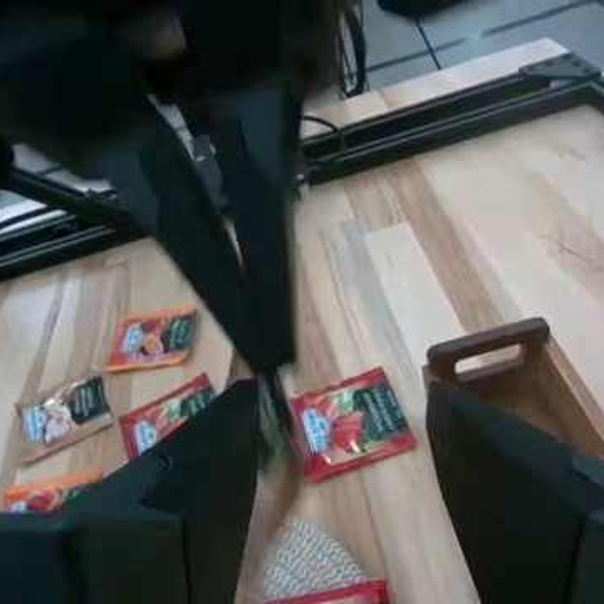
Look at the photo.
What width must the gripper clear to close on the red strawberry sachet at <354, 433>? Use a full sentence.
The red strawberry sachet at <354, 433> measures 6.6 cm across.
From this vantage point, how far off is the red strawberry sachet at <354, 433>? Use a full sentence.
The distance between the lens and the red strawberry sachet at <354, 433> is 35.6 cm.
